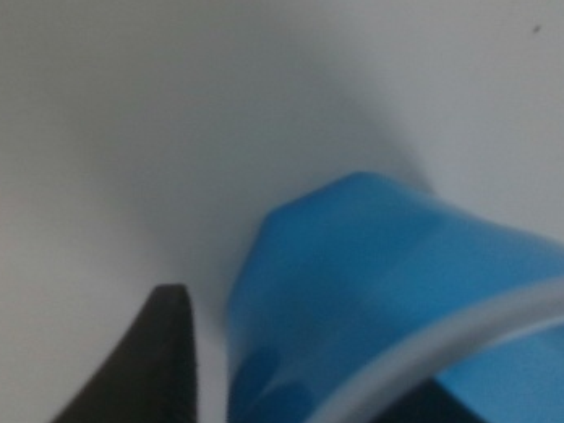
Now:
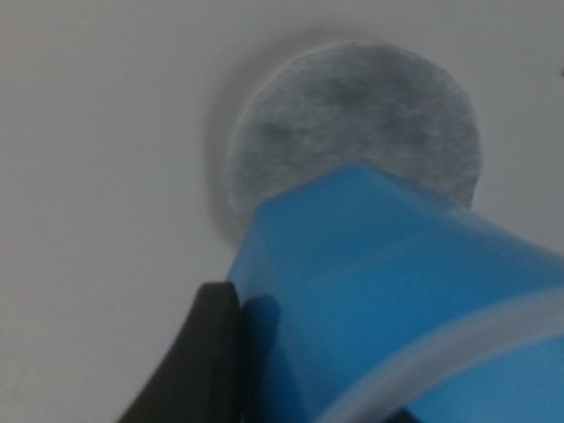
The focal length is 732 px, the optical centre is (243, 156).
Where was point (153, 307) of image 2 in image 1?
out of view
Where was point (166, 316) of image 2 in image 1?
out of view
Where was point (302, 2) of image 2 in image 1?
out of view
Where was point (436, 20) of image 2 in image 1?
out of view
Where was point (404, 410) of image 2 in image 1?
on the gripper
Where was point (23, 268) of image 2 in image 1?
out of view
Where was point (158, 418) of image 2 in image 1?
on the gripper
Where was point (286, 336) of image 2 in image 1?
on the gripper
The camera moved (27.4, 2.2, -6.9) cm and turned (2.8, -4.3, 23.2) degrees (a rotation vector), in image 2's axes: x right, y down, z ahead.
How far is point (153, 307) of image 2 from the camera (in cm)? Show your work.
In image 1: out of view, so can't triangulate
Depth ≈ 23.7 cm
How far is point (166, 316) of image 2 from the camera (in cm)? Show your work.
In image 1: out of view, so can't triangulate
Depth ≈ 23.8 cm
